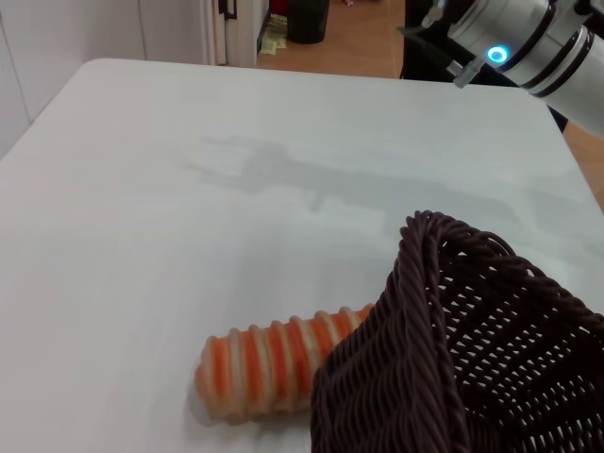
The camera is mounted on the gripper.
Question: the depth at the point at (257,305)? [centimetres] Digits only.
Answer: 50.2

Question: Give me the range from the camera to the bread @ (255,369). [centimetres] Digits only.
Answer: 40.4

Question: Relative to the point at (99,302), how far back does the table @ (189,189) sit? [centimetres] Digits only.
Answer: 13.2

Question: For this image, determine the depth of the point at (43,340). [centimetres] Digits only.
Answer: 46.3

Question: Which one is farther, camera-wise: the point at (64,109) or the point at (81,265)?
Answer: point at (64,109)

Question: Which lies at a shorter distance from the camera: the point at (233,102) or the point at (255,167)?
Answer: point at (255,167)

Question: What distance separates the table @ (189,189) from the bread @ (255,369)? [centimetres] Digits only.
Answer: 28.0

